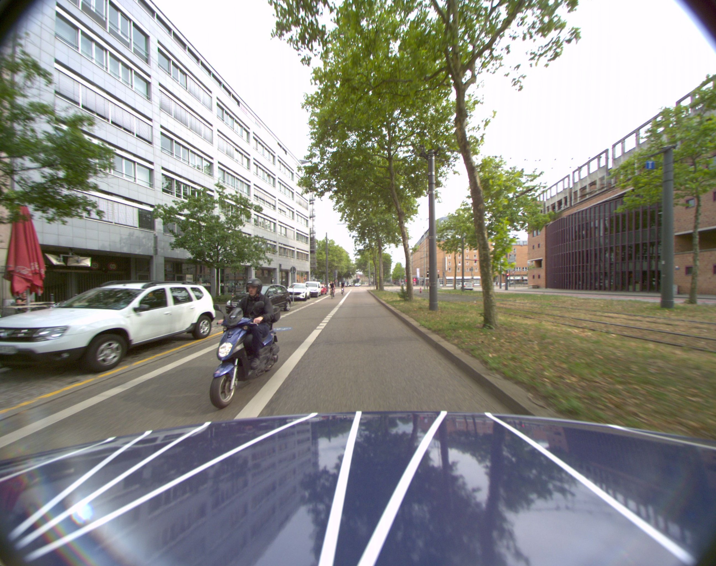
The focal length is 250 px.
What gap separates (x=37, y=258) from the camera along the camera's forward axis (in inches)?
390

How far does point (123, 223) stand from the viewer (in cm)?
1729

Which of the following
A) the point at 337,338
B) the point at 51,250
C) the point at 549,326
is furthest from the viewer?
the point at 51,250

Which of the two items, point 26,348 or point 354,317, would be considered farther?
point 354,317

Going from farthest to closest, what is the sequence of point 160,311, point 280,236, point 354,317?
point 280,236, point 354,317, point 160,311

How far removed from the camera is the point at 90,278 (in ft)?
58.0

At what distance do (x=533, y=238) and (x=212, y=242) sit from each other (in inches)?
2463

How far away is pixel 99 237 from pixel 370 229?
26.9 meters

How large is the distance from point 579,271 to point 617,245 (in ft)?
19.3

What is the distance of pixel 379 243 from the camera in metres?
36.6

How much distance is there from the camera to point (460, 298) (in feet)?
76.6

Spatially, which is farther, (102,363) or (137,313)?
(137,313)

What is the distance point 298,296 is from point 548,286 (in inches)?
1871

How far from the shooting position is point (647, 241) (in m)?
28.8

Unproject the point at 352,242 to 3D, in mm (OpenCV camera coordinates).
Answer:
(-1065, -6178, 35955)

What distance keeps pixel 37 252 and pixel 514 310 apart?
2136cm

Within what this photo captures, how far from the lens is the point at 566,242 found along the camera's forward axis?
39390 mm

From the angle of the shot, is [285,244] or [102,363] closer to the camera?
[102,363]

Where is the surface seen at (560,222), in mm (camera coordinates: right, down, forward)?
(32581, -10282, 40750)

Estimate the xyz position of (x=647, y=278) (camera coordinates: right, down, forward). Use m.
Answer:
(33.08, -0.79, 28.85)

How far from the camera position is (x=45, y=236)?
13.4m

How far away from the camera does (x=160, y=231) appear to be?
19565 mm

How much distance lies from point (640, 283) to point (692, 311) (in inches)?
1057
